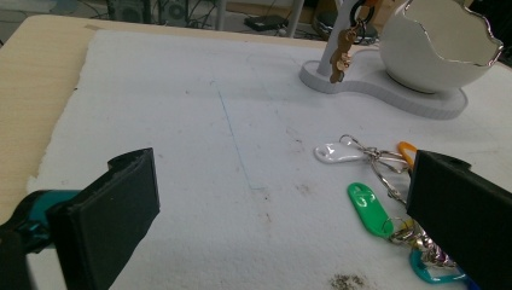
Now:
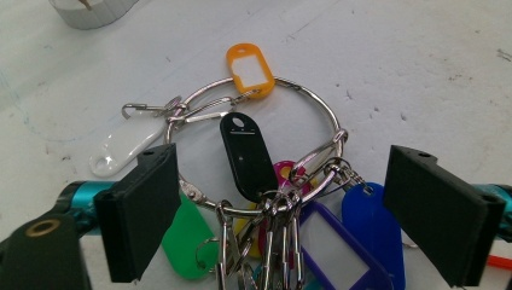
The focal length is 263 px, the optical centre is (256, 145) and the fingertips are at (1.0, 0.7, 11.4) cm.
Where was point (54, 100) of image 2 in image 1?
[293, 111]
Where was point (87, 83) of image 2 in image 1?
[313, 113]
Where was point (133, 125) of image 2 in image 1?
[343, 146]
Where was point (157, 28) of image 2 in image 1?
[355, 109]
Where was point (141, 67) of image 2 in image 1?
[347, 122]
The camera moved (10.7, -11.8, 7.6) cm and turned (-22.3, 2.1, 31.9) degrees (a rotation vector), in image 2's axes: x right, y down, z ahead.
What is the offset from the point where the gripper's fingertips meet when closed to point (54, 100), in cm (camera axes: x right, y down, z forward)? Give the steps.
In image 1: (293, 111)
Lens distortion: small
Corrected for the turn = (293, 111) rotated by (22.3, -2.1, -31.9) degrees = (231, -14)
Disparity in x = 231 − 54 = 177 px
Pixels from centre = 231 − 256 = -25 px
Depth = (focal length × move right − pixels from centre × move ahead) / disparity = (263 × 10.7 − (-25) × 7.6) / 177 = (2814.1 − (-190)) / 177 = 3004.1 / 177 = 17.0 cm
Right of the camera = (x − centre x) × depth / focal length = (54 − 256) × 17.0 / 263 = -13.1 cm
Down from the camera = (y − centre y) × depth / focal length = (100 − 145) × 17.0 / 263 = -2.9 cm
Offset = (right, down, depth) − fingertips = (-13.1, -2.9, 17.0) − (1.0, 0.7, 11.4) = (-14.1, -3.6, 5.6) cm
Between the fingers? no
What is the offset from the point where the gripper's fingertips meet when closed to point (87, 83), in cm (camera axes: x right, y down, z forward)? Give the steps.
In image 1: (313, 113)
Lens distortion: small
Corrected for the turn = (313, 113) rotated by (22.3, -2.1, -31.9) degrees = (251, -24)
Disparity in x = 251 − 87 = 164 px
Pixels from centre = 251 − 256 = -5 px
Depth = (focal length × move right − pixels from centre × move ahead) / disparity = (263 × 10.7 − (-5) × 7.6) / 164 = (2814.1 − (-38)) / 164 = 2852.1 / 164 = 17.4 cm
Right of the camera = (x − centre x) × depth / focal length = (87 − 256) × 17.4 / 263 = -11.2 cm
Down from the camera = (y − centre y) × depth / focal length = (83 − 145) × 17.4 / 263 = -4.1 cm
Offset = (right, down, depth) − fingertips = (-11.2, -4.1, 17.4) − (1.0, 0.7, 11.4) = (-12.2, -4.8, 6.0) cm
Between the fingers? no
